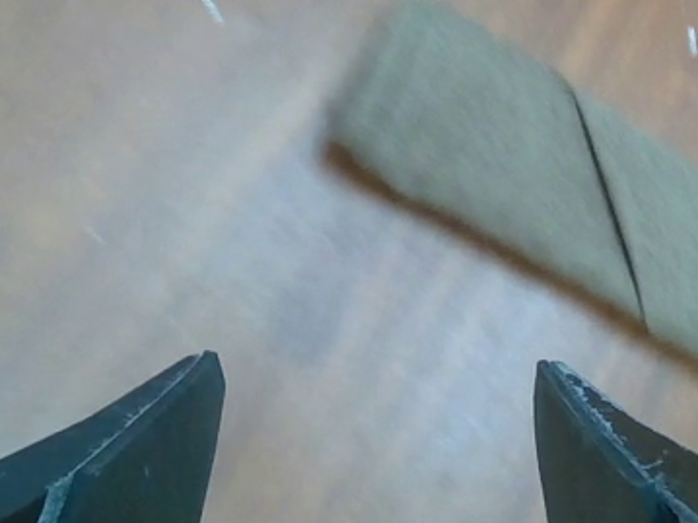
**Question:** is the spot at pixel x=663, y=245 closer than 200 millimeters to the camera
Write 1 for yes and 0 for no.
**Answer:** 0

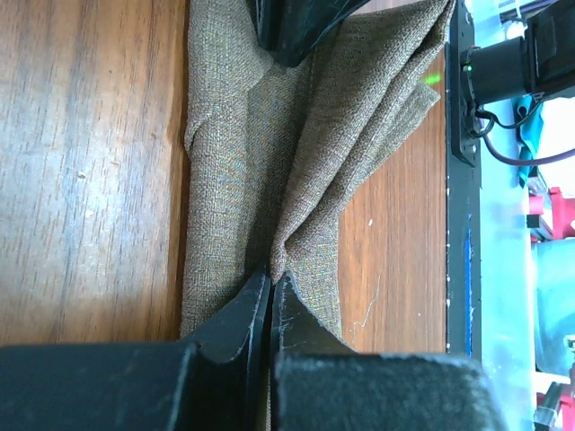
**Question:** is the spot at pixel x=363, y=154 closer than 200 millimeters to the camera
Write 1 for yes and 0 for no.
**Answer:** 1

